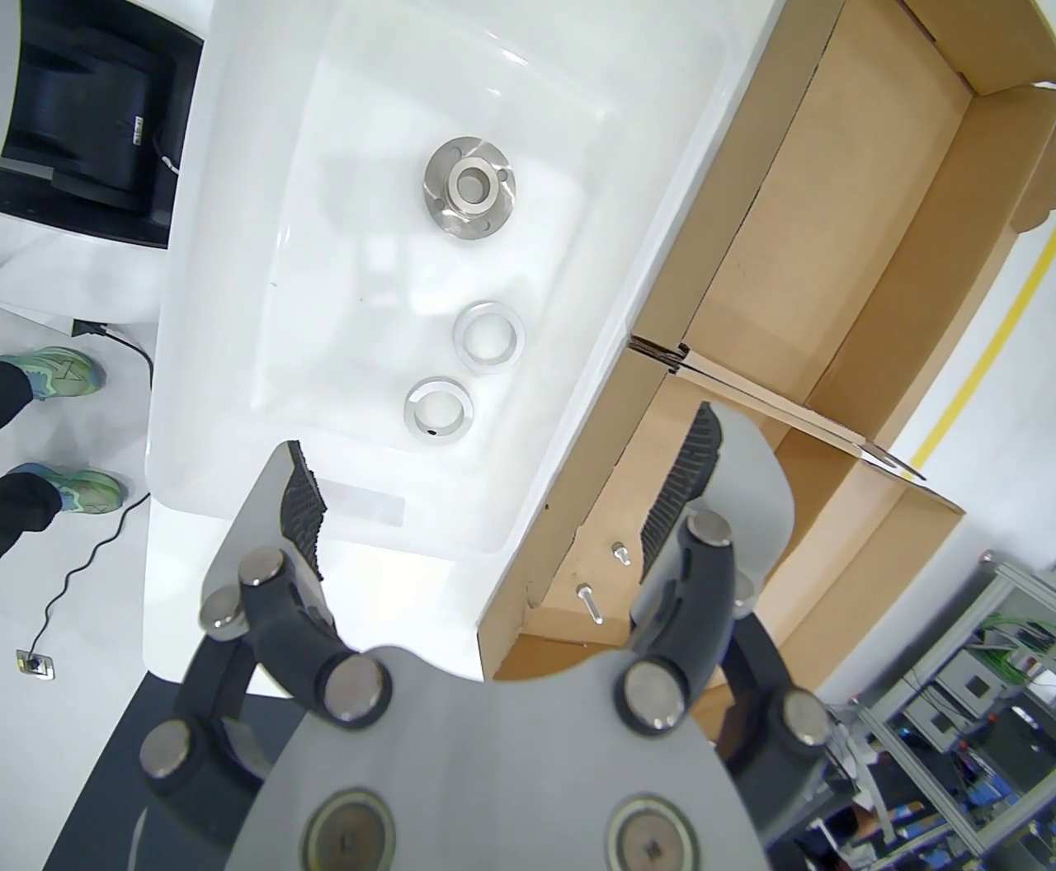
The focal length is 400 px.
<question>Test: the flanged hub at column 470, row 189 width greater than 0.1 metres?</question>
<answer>No.</answer>
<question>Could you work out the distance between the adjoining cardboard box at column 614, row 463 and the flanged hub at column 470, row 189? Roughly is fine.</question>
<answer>Best guess: 0.19 metres.</answer>
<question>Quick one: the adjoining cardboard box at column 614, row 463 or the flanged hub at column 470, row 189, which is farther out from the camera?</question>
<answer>My answer is the adjoining cardboard box.</answer>
